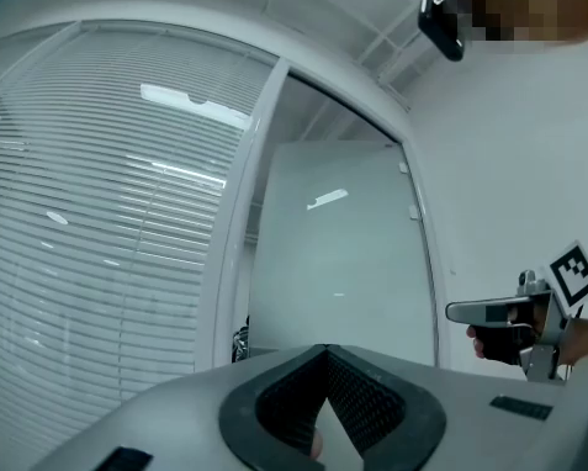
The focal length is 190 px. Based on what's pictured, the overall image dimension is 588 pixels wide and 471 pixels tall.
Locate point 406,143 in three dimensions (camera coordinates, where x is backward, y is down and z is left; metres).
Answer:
(-1.068, -0.642, -0.731)

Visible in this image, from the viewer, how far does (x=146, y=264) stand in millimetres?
335

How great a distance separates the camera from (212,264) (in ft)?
1.279

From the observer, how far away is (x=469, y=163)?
829mm

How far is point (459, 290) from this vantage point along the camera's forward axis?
0.733m

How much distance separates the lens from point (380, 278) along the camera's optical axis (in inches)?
26.68

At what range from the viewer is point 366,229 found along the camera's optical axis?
0.758 m

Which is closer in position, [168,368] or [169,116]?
[168,368]

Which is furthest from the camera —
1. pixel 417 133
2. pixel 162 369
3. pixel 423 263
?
pixel 417 133

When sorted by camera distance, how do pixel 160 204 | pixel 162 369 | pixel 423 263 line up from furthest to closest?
pixel 423 263
pixel 160 204
pixel 162 369

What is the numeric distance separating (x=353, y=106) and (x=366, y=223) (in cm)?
66.9

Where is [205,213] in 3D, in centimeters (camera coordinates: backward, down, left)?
(-42.6, -5.3, 20.8)

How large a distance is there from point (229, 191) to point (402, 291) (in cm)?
75.9

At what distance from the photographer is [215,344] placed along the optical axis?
32.8 centimetres

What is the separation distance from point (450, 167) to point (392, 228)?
694 millimetres

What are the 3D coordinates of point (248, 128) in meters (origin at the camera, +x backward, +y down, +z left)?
(-0.575, -0.348, 0.153)

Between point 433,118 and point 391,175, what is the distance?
774 mm

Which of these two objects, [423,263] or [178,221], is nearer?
[178,221]

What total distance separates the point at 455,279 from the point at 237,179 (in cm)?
112.3

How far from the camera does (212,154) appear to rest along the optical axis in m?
0.488

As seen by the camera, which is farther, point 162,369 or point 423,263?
point 423,263

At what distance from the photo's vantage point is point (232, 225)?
44.4cm

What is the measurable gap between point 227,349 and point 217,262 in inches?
7.37
